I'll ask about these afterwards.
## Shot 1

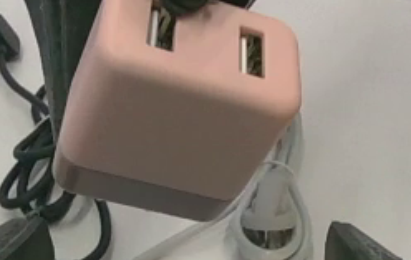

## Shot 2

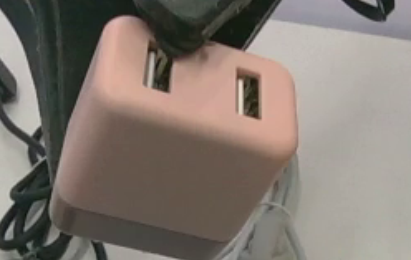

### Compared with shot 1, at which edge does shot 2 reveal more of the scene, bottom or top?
top

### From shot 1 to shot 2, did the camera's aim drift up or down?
up

